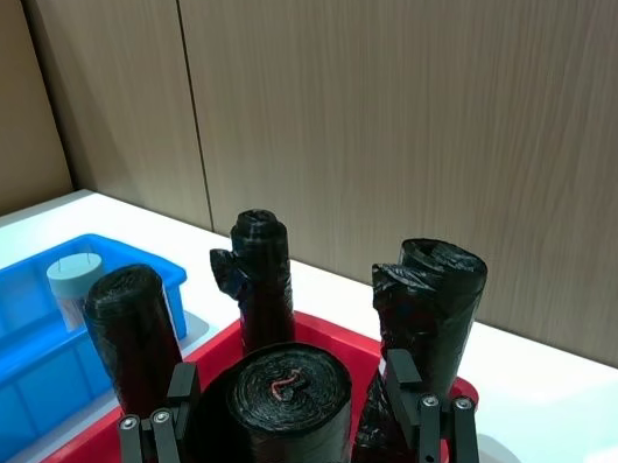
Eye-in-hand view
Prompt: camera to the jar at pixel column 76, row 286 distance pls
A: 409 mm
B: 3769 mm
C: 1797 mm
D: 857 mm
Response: A

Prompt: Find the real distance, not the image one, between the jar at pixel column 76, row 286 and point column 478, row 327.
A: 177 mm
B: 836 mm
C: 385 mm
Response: C

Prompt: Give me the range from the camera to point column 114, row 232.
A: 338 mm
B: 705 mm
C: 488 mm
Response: B

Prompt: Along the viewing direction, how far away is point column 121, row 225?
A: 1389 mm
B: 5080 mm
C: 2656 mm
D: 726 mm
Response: D

